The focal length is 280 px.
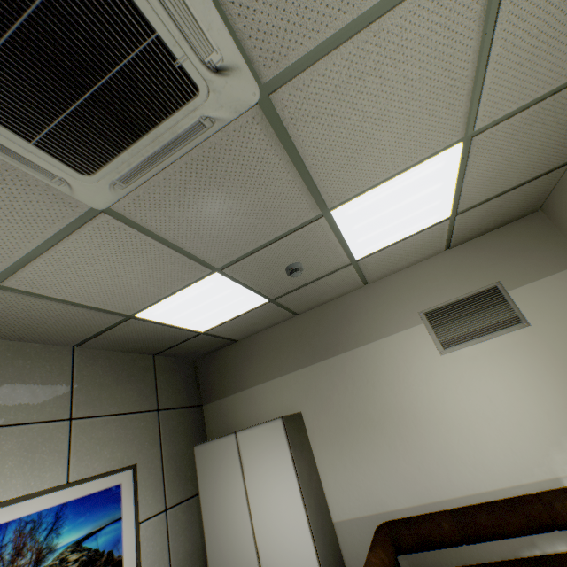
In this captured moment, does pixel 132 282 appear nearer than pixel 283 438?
Yes

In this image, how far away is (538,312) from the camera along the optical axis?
2.84 m

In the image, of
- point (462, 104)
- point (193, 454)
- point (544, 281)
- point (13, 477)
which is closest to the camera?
point (462, 104)

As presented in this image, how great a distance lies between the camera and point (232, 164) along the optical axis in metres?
1.50

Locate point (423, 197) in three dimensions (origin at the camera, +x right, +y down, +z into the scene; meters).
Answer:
(1.11, -0.69, 2.26)

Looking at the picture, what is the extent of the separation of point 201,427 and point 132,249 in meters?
3.04

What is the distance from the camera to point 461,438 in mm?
2797

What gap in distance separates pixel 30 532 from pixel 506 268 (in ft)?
15.6

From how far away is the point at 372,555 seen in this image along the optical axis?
2.23 metres

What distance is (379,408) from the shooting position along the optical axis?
317cm

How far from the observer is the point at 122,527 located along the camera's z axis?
101 inches

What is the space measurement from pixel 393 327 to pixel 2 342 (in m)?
3.79

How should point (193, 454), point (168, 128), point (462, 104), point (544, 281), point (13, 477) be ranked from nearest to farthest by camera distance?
1. point (168, 128)
2. point (462, 104)
3. point (13, 477)
4. point (544, 281)
5. point (193, 454)

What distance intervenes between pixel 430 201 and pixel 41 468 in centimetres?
379

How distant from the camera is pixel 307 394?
3.54 meters

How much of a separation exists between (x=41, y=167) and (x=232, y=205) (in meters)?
0.90

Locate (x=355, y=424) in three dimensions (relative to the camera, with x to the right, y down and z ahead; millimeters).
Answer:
(820, 1605, 3221)

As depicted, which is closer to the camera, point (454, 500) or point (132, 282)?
point (132, 282)

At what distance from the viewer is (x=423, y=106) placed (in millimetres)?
1519

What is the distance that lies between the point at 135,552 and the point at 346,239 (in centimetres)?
340

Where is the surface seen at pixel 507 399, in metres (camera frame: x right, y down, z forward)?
(2.16, 1.12, 2.74)

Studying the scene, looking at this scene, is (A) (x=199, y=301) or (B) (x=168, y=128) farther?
(A) (x=199, y=301)

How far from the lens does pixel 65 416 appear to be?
2.54 meters
